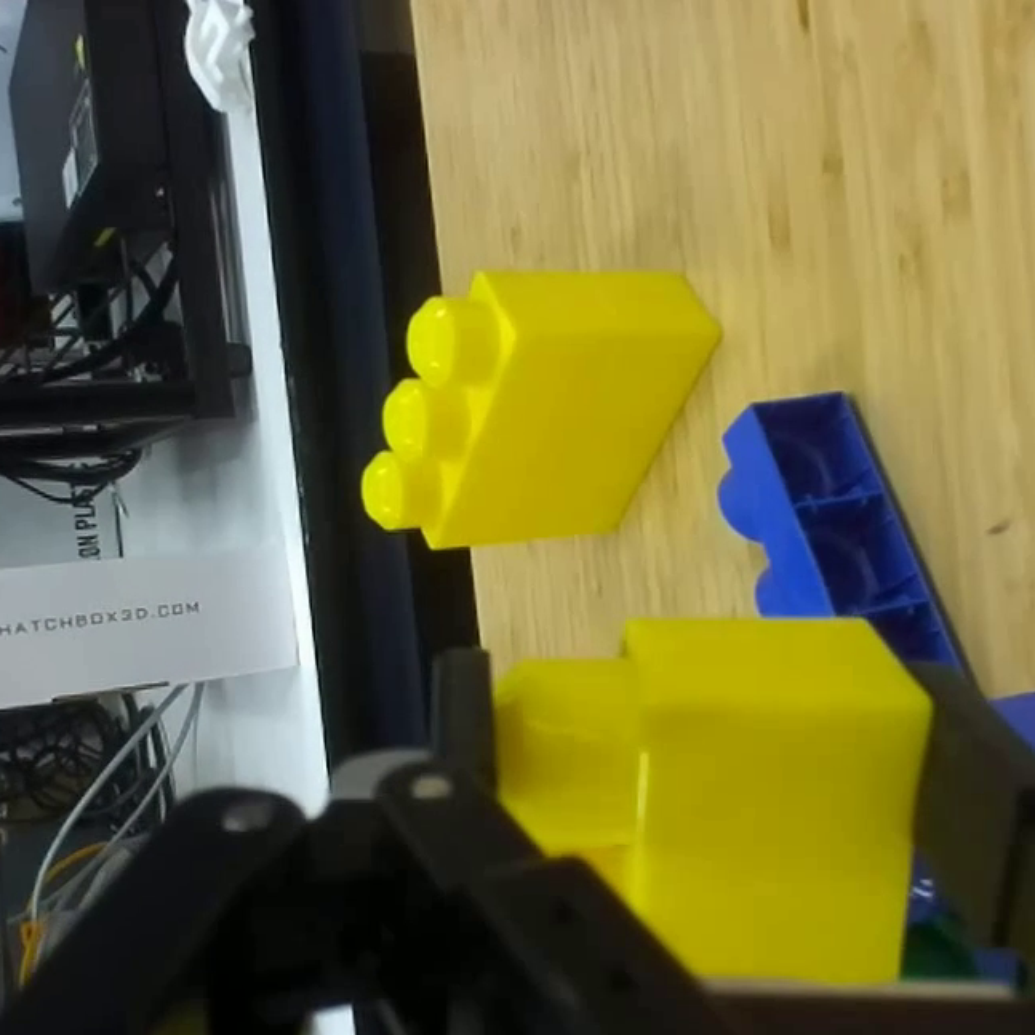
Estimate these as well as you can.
The yellow block near [557, 357] is roughly 103 mm across.
The yellow block near [557, 357] lies at roughly 366 mm from the camera.
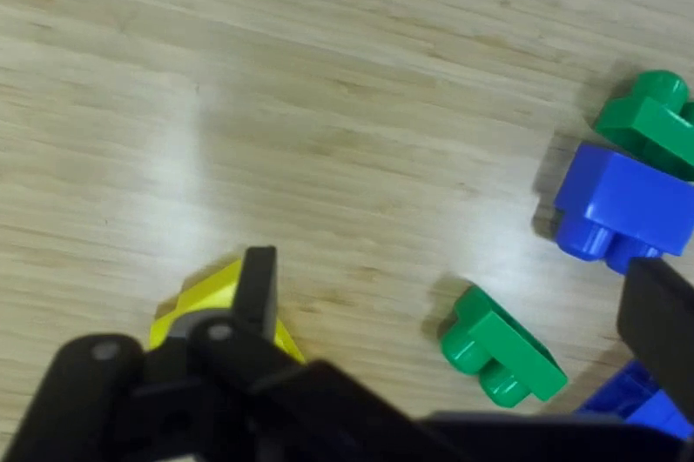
The blue brick near [630, 208] is roughly 70 mm across.
The blue brick near [630, 208] lies at roughly 327 mm from the camera.
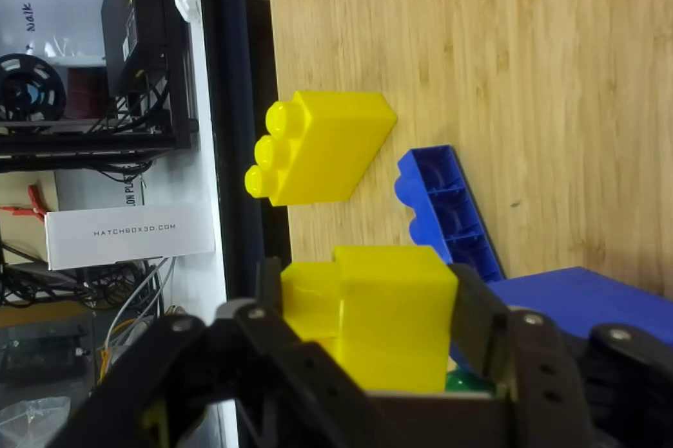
The yellow block near [330, 126] lies at roughly 352 mm from the camera.
